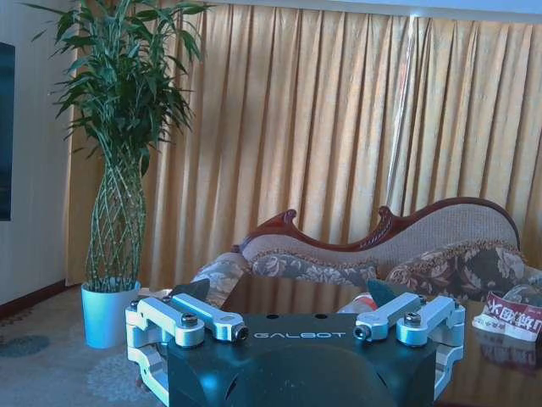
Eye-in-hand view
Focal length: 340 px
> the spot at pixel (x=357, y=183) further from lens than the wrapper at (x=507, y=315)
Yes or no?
Yes
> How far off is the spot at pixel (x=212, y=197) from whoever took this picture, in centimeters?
It's roughly 264.1 cm from the lens.
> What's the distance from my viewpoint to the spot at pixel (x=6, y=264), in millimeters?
About 2165 mm from the camera.
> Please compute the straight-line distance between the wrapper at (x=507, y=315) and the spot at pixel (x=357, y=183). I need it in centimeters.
That's roughly 192.3 cm.
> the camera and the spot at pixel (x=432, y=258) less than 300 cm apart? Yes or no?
Yes
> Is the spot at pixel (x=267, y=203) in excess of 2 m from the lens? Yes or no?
Yes
